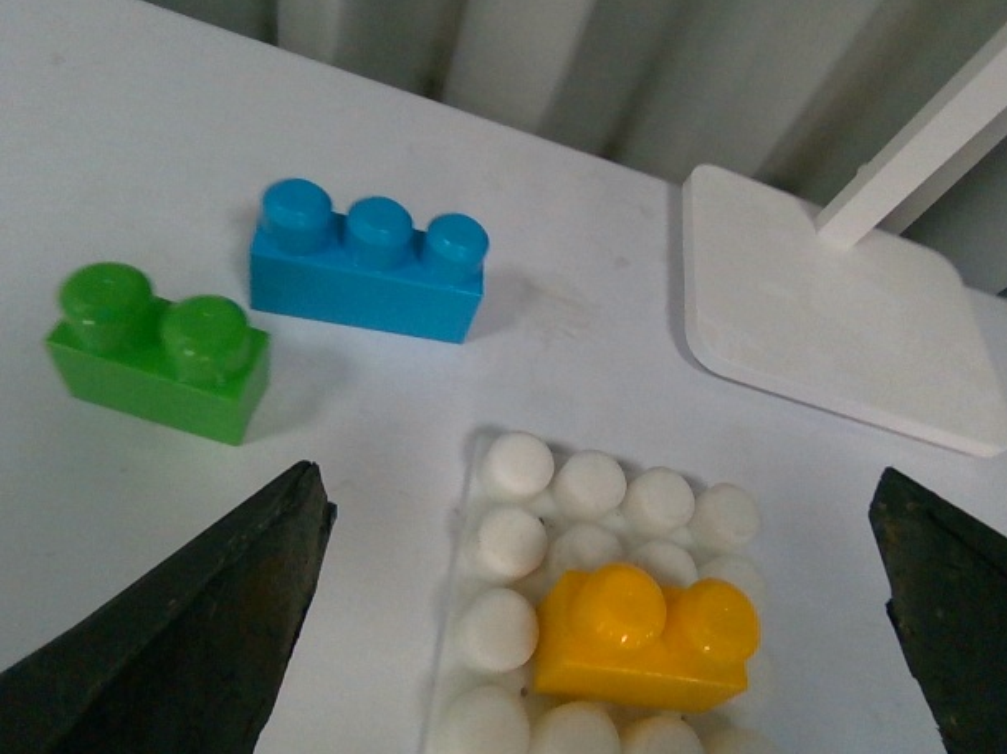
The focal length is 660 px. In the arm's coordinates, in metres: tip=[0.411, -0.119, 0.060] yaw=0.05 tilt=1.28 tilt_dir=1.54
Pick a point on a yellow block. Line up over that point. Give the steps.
Yellow block: at (625, 639)
Where the gripper would land: (413, 735)
Offset right in the picture ≈ 0.050 m
Offset up in the picture ≈ 0.016 m
Picture right, in the arm's axes = (cos(yaw), sin(yaw)) = (cos(0.05), sin(0.05)) = (0.999, 0.050)
Picture up, in the arm's axes = (-sin(yaw), cos(yaw)) = (-0.050, 0.999)
Move = offset right × picture right + offset up × picture up = 0.050 × (0.999, 0.050) + 0.016 × (-0.050, 0.999) = (0.049, 0.018) m
Target = tip + move = (0.411, -0.119) + (0.049, 0.018) = (0.460, -0.101) m
Length of the move = √(0.049² + 0.018²) = 0.052 m
Lined up before moving (within 0.02 m)? 0.052 ≥ 0.02, so no
